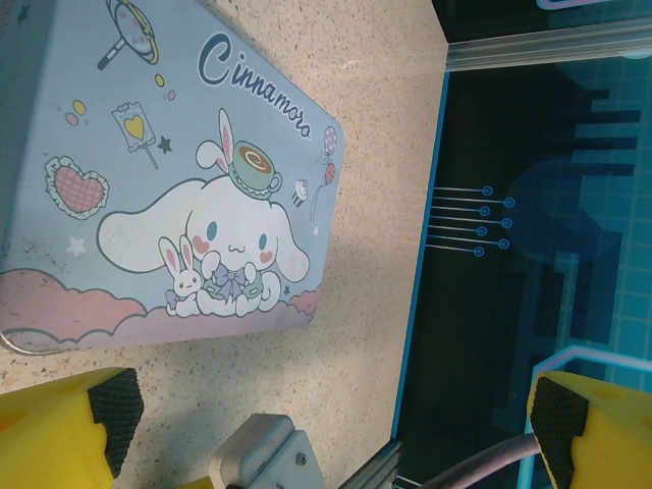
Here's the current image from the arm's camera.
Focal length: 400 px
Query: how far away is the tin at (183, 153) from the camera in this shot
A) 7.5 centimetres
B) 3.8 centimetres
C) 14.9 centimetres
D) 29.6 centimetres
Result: C
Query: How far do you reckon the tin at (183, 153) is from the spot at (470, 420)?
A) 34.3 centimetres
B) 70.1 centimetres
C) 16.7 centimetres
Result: B
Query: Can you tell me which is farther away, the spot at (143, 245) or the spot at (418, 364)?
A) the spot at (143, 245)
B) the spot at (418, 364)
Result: B
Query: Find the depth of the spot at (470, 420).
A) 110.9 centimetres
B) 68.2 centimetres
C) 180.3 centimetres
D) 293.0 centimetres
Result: B
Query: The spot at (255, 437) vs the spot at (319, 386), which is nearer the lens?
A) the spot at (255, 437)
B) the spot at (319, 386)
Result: A
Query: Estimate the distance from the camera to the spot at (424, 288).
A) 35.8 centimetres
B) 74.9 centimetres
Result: B
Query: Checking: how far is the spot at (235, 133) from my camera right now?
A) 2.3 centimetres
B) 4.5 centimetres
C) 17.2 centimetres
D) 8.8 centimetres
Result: C
